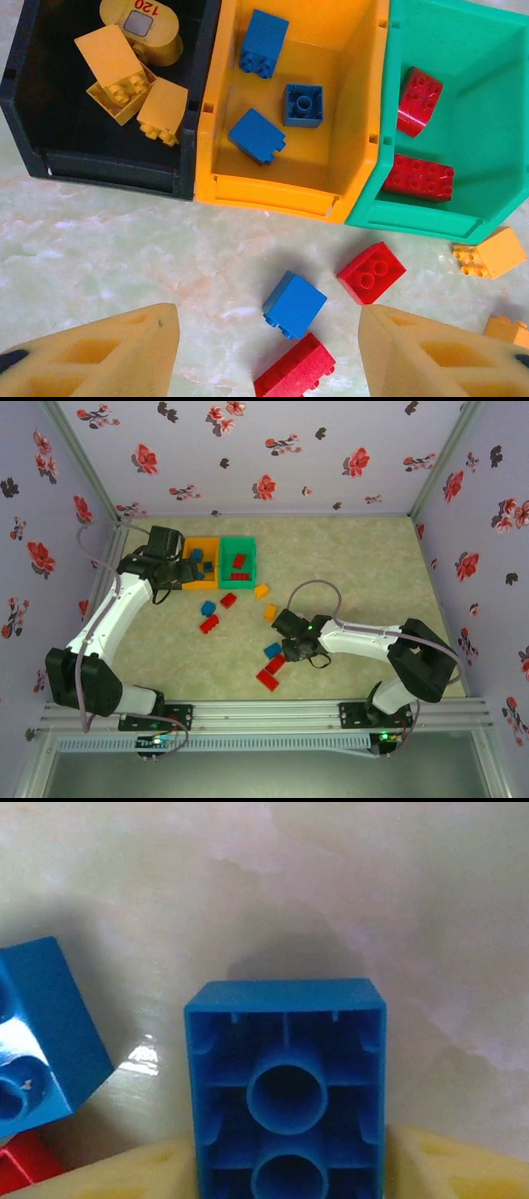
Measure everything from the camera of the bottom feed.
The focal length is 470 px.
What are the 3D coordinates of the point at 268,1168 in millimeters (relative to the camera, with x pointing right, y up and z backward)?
(1, -30, -88)

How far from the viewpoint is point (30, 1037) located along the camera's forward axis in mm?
84

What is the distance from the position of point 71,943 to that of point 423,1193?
0.080 meters

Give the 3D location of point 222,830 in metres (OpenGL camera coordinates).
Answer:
(-0.008, 0.033, -0.090)

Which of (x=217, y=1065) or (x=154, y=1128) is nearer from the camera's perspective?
(x=217, y=1065)

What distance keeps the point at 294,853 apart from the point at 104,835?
0.123ft

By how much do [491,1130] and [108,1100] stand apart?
0.084 m

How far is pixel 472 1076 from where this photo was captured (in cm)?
9.8

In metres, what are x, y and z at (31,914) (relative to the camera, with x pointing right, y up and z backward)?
(-0.048, 0.018, -0.097)

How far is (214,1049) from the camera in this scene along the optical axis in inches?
3.42

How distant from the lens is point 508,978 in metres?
0.092

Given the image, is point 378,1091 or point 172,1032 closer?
point 378,1091

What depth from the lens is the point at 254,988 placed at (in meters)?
0.089

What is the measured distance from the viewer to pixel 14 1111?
8.7 centimetres

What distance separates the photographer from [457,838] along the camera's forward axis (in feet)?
0.283

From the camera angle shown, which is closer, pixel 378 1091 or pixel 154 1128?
pixel 378 1091

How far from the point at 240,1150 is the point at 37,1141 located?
1.80 inches

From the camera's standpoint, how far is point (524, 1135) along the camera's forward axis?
101mm

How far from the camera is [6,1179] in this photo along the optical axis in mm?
98

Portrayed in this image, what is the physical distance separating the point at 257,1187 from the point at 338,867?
6.0 cm

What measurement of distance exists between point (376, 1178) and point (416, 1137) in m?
0.010
